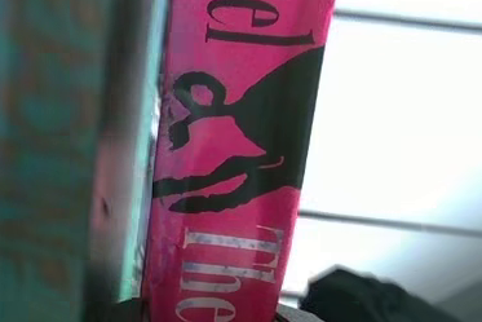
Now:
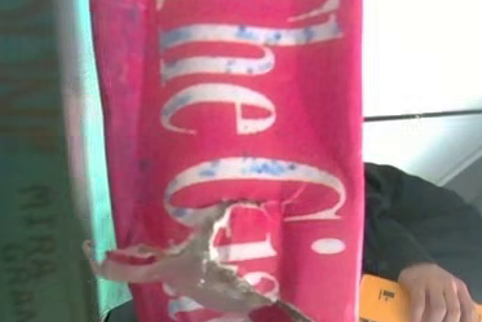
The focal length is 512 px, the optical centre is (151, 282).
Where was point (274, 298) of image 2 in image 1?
moved
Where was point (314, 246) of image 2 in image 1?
moved
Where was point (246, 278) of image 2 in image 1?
moved
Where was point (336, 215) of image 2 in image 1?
moved
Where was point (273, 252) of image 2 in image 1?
moved
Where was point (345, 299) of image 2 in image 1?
moved
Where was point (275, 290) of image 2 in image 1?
moved
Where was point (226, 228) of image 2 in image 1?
moved
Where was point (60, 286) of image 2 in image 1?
out of view
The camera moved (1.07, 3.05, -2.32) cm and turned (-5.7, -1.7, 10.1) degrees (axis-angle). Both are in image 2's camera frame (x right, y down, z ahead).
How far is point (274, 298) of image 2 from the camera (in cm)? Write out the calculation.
Same point in image 1: it moved, so can't triangulate
Depth: about 5.7 cm
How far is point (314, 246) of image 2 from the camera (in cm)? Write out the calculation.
Same point in image 1: it moved, so can't triangulate
Depth: about 5.7 cm
